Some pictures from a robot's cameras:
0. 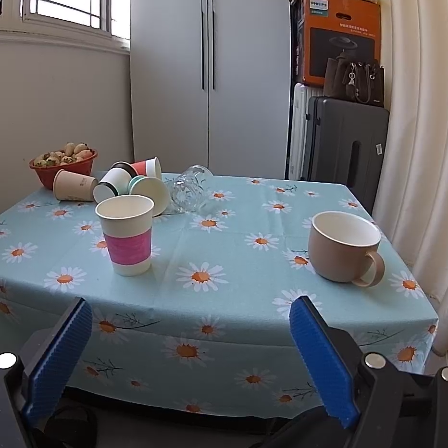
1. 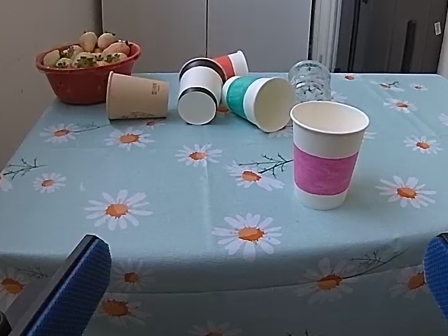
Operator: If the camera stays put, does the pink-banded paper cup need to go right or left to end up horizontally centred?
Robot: left
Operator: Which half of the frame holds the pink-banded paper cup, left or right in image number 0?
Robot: left
